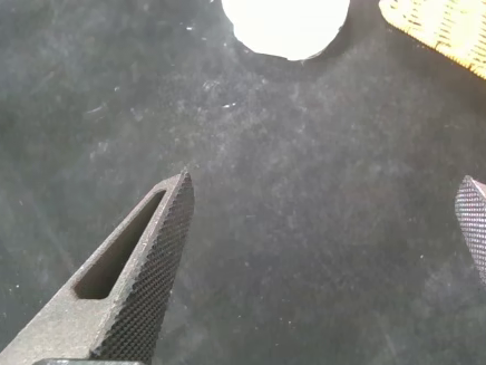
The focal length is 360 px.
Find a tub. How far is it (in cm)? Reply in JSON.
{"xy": [282, 26], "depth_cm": 30.1}
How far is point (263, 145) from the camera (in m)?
0.28
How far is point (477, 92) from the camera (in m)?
0.27
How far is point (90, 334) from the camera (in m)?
0.07
